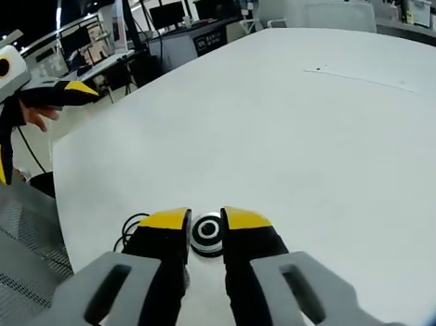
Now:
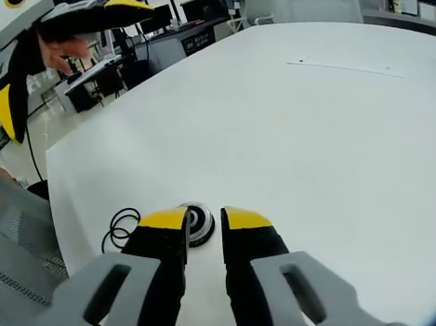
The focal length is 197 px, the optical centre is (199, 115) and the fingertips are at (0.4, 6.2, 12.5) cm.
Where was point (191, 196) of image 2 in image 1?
[197, 203]
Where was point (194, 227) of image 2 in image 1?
[211, 239]
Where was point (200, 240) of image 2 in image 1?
[216, 253]
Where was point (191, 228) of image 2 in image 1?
[207, 241]
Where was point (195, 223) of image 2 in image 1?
[214, 236]
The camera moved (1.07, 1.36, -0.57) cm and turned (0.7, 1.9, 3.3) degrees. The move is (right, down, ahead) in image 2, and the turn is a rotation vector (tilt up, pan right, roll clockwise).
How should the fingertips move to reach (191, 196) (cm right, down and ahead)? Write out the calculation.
Same point in image 1: (197, 203)
Lens distortion: too large to triangulate
Depth ≈ 20.4 cm
Right of the camera ≈ -1.0 cm
Down from the camera ≈ 8.9 cm
From the fingertips = (right, down, depth) - fingertips = (-1.0, 8.9, 20.4) - (0.4, 6.2, 12.5) = (-1.4, 2.7, 7.9) cm
Would the fingertips close on that exact spot? no
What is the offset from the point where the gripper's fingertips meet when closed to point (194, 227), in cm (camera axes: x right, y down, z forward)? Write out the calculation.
Same point in image 1: (211, 239)
Lens distortion: too large to triangulate
Depth ≈ 15.0 cm
Right of the camera ≈ -0.4 cm
Down from the camera ≈ 9.6 cm
From the fingertips = (right, down, depth) - fingertips = (-0.4, 9.6, 15.0) - (0.4, 6.2, 12.5) = (-0.8, 3.4, 2.5) cm
Would the fingertips close on that exact spot? no
